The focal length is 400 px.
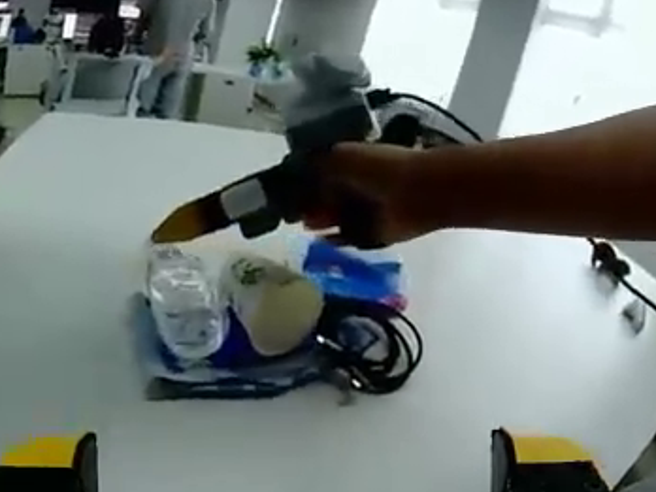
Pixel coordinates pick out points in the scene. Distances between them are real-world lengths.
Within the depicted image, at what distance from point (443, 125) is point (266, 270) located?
130.86 inches

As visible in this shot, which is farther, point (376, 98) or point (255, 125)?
point (255, 125)

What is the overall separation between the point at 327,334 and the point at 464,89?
329.4 centimetres

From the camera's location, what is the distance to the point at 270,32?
5.282m

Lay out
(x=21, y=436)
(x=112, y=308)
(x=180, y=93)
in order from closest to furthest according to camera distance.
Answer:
1. (x=21, y=436)
2. (x=112, y=308)
3. (x=180, y=93)

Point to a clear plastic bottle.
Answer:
(183, 304)

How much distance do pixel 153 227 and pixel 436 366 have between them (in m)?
0.381

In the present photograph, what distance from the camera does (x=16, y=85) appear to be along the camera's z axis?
359.8 centimetres

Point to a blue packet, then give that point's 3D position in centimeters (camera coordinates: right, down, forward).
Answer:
(353, 272), at (3.1, 3.1, 47.7)

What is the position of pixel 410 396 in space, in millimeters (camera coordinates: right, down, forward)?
(79, 138, 347)

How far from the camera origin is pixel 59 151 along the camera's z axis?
62.2 centimetres

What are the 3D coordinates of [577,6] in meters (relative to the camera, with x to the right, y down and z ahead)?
(1.855, -1.731, 2.076)

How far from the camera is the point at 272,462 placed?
244mm

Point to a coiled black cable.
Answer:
(379,351)

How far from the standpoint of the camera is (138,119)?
94.7 centimetres

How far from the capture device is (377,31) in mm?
4146

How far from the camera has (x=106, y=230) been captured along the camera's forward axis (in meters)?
0.435

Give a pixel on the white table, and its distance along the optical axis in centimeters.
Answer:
[17, 370], 22.4 centimeters

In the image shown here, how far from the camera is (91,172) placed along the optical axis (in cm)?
57.8

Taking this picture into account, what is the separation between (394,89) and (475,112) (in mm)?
1204

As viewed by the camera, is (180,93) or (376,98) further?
(180,93)
